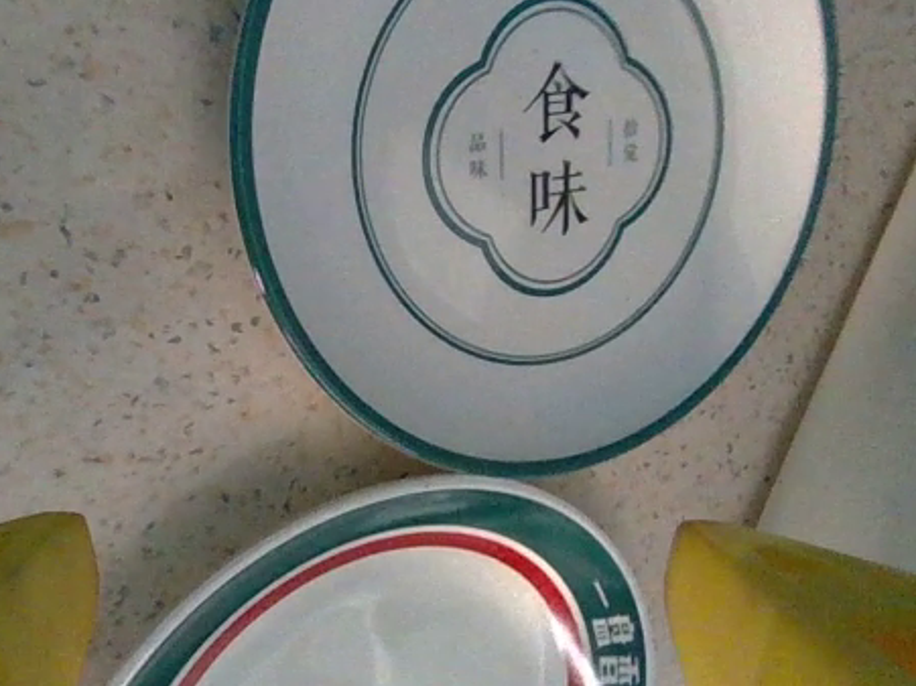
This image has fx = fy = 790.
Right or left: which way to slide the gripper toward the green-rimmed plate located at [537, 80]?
Right.
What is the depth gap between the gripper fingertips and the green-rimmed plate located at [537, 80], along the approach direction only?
143 millimetres.
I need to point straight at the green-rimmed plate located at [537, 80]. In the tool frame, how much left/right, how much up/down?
Right: 41 millimetres, then up: 23 millimetres.
